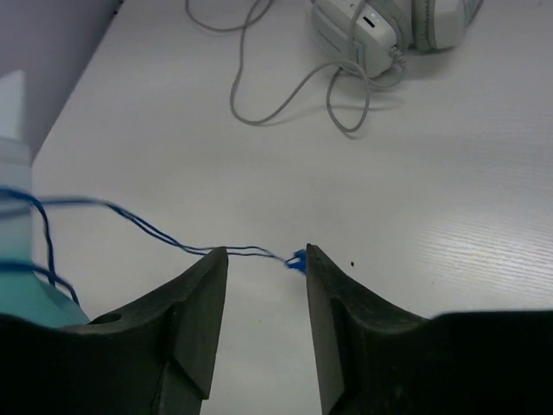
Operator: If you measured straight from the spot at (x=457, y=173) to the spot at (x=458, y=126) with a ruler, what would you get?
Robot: 5.1 centimetres
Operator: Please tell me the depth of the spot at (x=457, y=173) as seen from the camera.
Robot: 31.7 centimetres
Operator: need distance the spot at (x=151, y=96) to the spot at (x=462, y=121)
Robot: 44.9 centimetres
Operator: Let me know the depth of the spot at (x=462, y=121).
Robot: 33.3 centimetres
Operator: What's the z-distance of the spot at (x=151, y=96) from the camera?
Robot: 54.4 centimetres
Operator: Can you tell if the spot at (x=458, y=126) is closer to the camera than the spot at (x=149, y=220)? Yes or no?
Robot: yes
